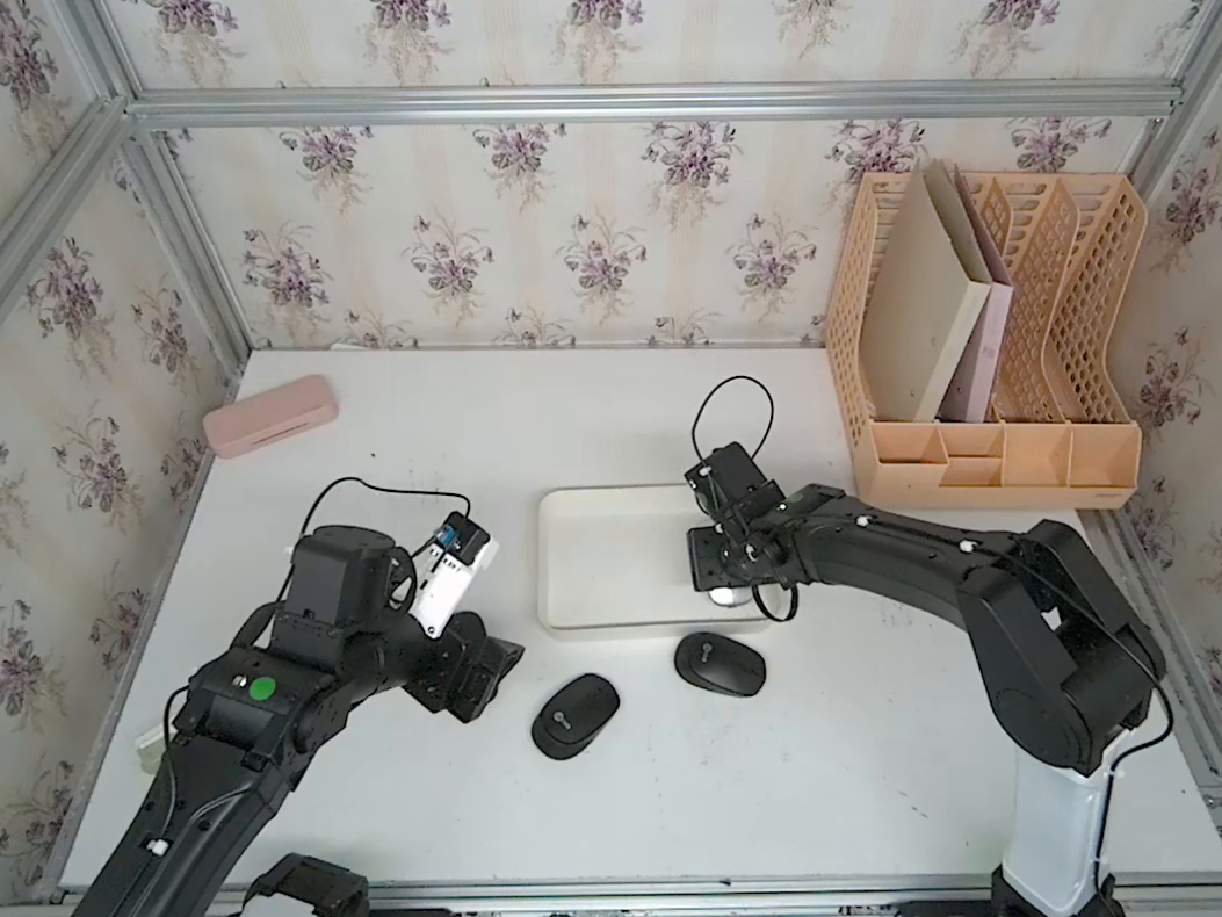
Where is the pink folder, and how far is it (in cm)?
(971, 397), 100.6 cm
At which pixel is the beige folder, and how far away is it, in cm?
(925, 287), 100.9 cm
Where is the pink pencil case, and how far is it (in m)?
(252, 420), 1.115 m
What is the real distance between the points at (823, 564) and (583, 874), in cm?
38.3
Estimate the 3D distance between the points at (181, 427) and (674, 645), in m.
0.699
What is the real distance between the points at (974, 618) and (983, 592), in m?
0.018
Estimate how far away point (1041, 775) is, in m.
0.561
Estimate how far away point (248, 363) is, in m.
1.217
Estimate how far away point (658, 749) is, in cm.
86.8
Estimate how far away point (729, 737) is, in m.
0.878
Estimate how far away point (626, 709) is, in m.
0.891
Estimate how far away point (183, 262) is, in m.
1.101
